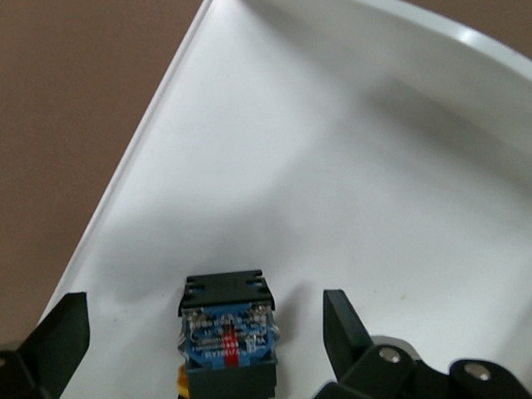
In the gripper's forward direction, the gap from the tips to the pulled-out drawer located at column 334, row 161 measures 1.0 cm.
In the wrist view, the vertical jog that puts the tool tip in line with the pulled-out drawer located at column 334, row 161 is 5.5 cm up.
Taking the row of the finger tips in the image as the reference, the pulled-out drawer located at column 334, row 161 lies above it.
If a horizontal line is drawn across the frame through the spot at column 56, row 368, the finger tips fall above it.
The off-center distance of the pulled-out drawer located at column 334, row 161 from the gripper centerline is 5.4 cm to the right.
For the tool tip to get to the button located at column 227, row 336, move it 0.9 cm to the right, 0.4 cm down and 2.2 cm back.
